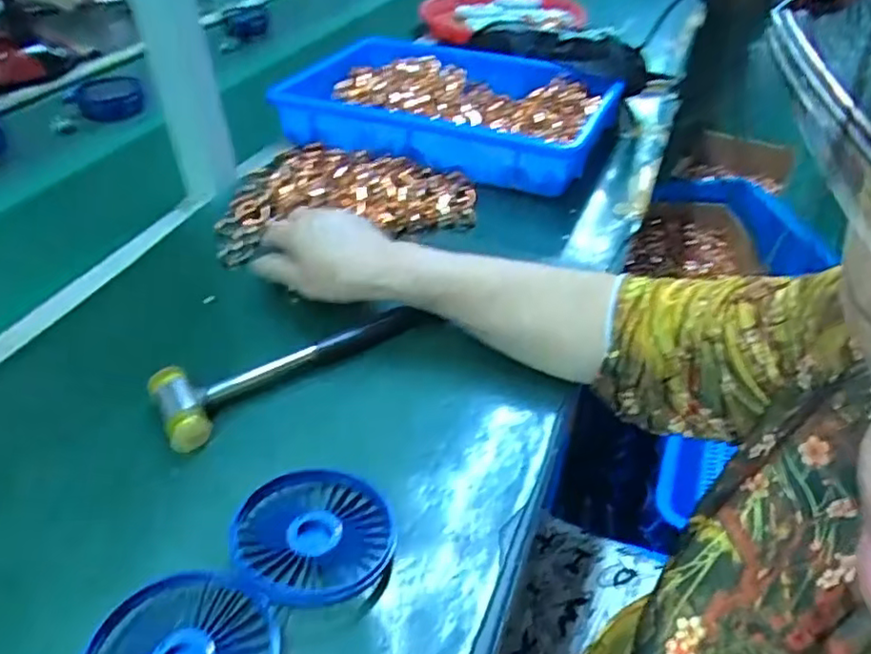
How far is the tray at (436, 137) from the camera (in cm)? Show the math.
Edges: (269, 89), (591, 152)
Real size: about 41.4 cm
Size in pixels = sqrt((591 - 269)^2 + (152 - 89)^2) = 328 px
Focal length: about 620 px
Depth = focal length * real size / size in pixels = 620 * 41.4 / 328 = 78.3 cm
